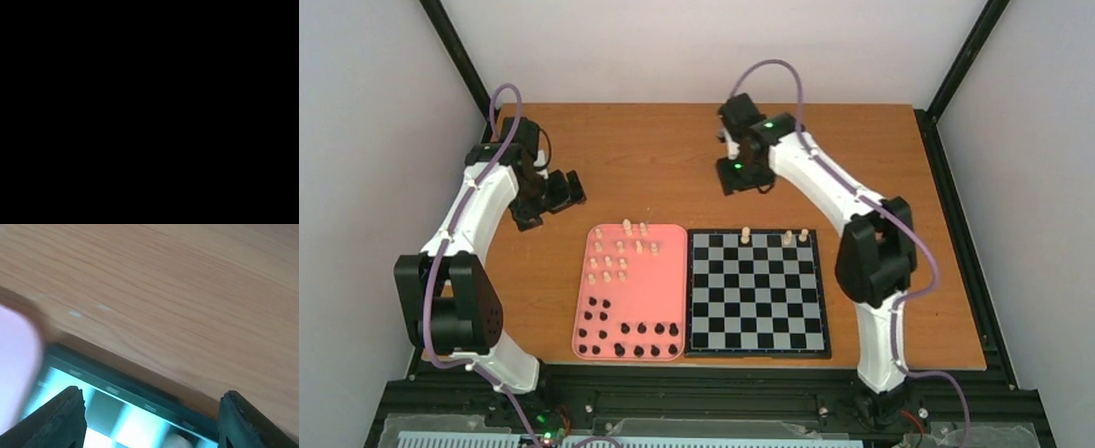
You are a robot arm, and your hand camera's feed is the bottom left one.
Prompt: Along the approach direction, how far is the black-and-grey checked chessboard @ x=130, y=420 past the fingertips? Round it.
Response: 3 in along the approach axis.

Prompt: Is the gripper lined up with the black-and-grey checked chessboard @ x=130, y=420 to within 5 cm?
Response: no

